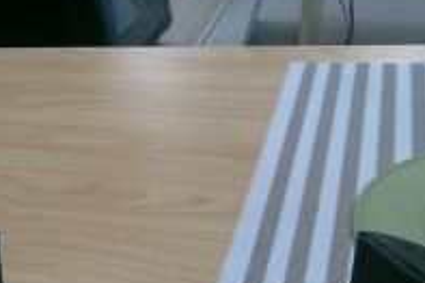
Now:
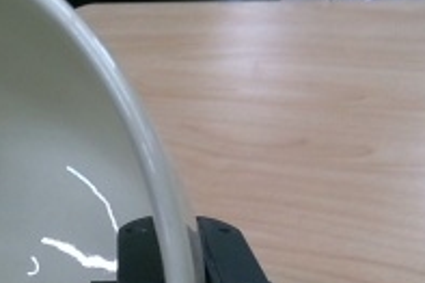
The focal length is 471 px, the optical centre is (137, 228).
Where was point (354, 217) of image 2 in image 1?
[116, 256]
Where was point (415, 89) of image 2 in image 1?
[192, 134]
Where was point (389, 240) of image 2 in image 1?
[137, 276]
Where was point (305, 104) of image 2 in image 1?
[104, 151]
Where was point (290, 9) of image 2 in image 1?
[114, 56]
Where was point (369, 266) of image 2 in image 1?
out of view
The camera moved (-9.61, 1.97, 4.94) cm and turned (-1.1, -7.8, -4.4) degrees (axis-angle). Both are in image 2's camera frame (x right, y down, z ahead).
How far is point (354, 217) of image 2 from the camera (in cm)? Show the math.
In image 1: (116, 256)
Lens distortion: small
Corrected for the turn = (116, 256) rotated by (1.1, 7.8, 4.4) degrees = (178, 248)
Shift in x = 178 - 354 = -176 px
Pixels from centre = 178 - 137 = 41 px
Depth = (focal length * move right - pixels from centre * move ahead) / shift = (471 * (-9.61) - 41 * 4.94) / (-176) = (-4526.31 - 202.54) / (-176) = -4728.85 / (-176) = 26.9 cm
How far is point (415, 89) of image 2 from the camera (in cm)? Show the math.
In image 1: (192, 134)
Lens distortion: small
Corrected for the turn = (192, 134) rotated by (1.1, 7.8, 4.4) degrees = (266, 129)
Shift in x = 266 - 415 = -149 px
Pixels from centre = 266 - 137 = 129 px
Depth = (focal length * move right - pixels from centre * move ahead) / shift = (471 * (-9.61) - 129 * 4.94) / (-149) = (-4526.31 - 637.26) / (-149) = -5163.57 / (-149) = 34.7 cm
